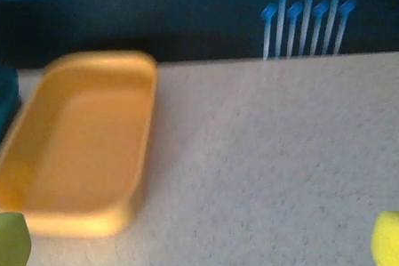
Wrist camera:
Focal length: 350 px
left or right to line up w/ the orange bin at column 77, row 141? left
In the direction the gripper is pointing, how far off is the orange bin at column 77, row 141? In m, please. 0.319 m
